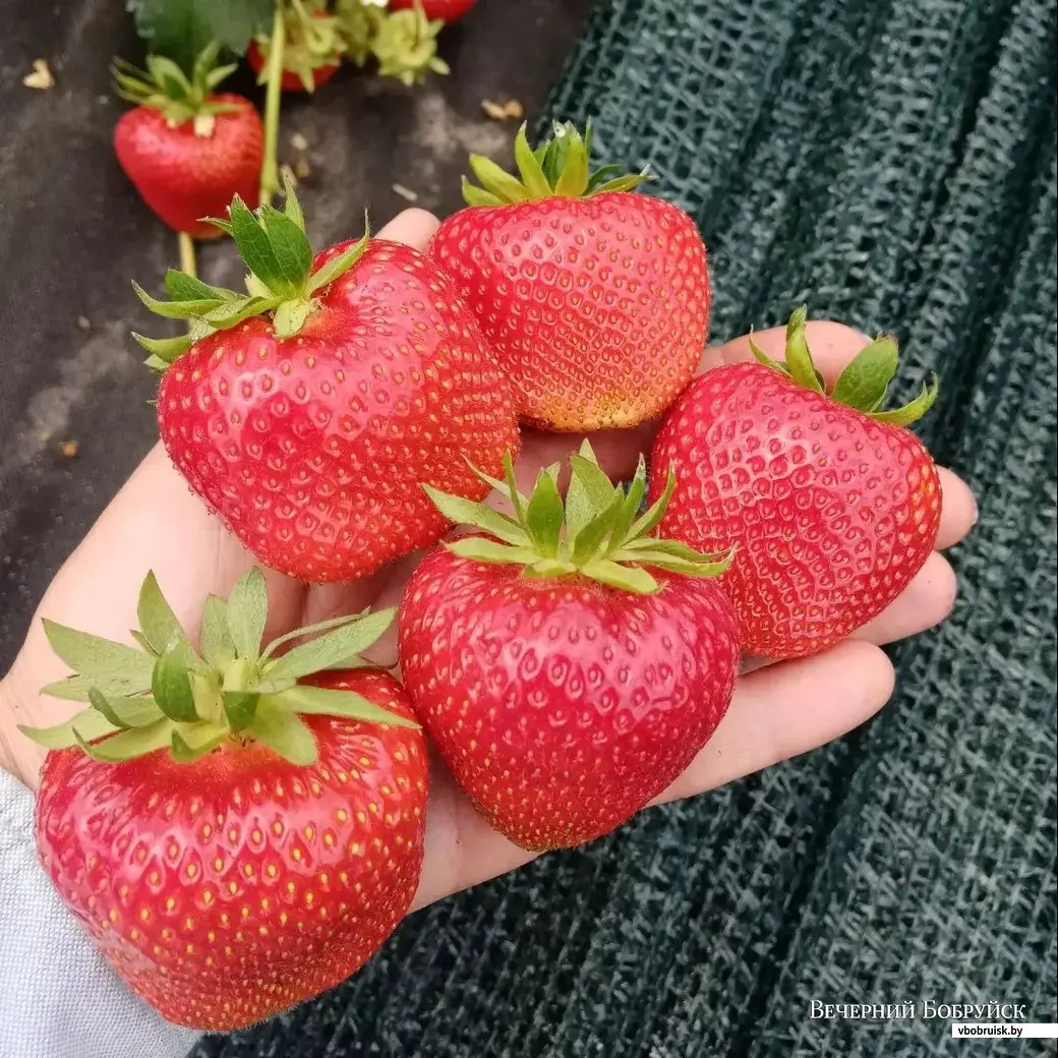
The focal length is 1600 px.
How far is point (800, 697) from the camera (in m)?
0.353
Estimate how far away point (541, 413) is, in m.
0.331
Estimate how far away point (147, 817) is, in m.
0.260
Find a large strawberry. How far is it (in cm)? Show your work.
Location: (233, 808)
Edges: (208, 601), (261, 1016)
Apparent size = sqrt((261 - 208)^2 + (1016 - 601)^2) = 418 px
True size: about 6.9 cm
Depth = focal length * true size / apparent size = 1600 * 6.9 / 418 = 26.4 cm
